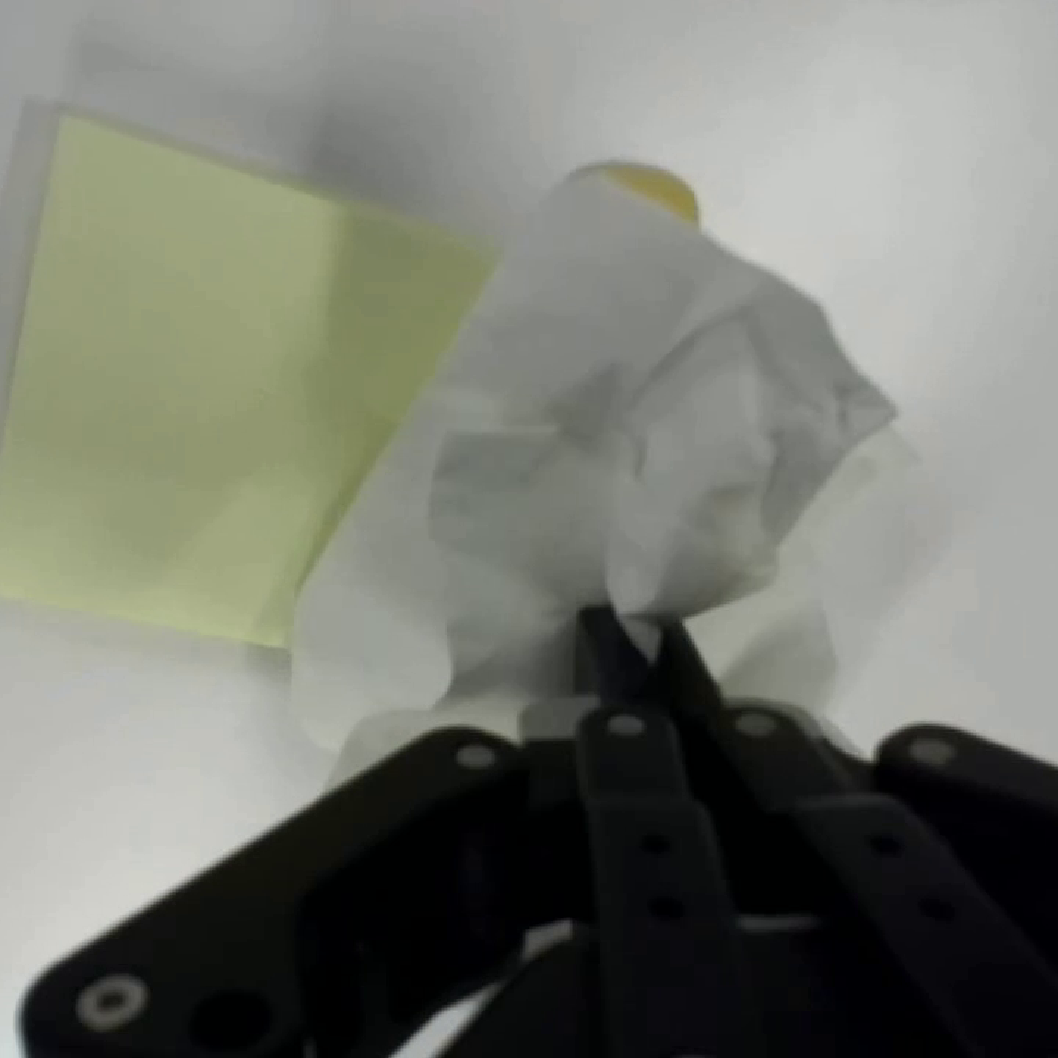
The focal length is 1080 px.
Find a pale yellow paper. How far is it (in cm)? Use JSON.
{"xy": [249, 306], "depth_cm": 16.7}
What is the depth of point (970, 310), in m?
0.199
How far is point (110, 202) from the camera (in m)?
0.157
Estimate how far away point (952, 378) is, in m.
0.205
